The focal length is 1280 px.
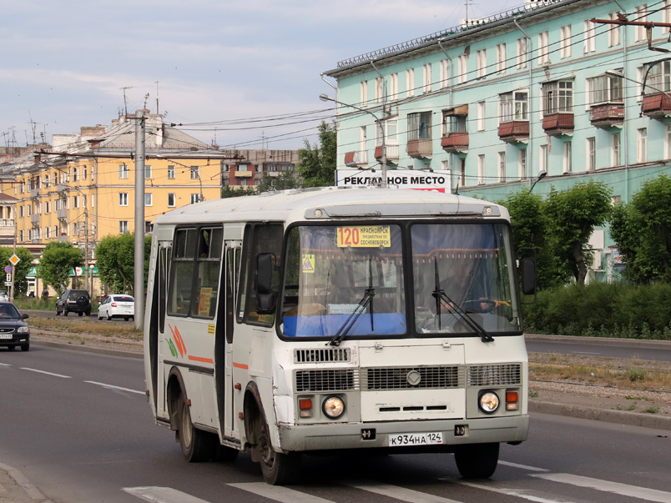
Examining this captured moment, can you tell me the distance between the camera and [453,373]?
10.8m

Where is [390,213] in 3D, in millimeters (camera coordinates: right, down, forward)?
(479, -336, 11170)

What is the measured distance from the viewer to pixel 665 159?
194 feet

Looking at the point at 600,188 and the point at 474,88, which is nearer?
the point at 600,188

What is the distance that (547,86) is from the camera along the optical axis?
2700 inches

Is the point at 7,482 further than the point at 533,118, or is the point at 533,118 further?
the point at 533,118

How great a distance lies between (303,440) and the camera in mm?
10512

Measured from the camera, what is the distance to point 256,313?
11256mm

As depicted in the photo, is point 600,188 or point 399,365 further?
point 600,188

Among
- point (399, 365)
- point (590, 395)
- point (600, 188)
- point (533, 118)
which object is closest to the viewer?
point (399, 365)

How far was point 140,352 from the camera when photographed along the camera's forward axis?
3621 centimetres

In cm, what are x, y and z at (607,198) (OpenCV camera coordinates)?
(1187, -230, 5555)

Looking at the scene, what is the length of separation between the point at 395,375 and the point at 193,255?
3.35 metres

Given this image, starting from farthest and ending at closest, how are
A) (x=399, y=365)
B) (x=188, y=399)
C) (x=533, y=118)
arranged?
(x=533, y=118), (x=188, y=399), (x=399, y=365)

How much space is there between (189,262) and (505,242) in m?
3.57

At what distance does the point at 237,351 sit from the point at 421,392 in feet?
6.16

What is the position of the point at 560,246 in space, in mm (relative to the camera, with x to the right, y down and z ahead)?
(10068, -224, 56983)

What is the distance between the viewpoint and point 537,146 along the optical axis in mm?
70797

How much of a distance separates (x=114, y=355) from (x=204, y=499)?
2626 cm

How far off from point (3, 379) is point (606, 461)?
668 inches

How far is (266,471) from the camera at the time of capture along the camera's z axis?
11.4m

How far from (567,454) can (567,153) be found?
56204 millimetres

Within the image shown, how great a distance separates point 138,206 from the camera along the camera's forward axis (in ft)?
135
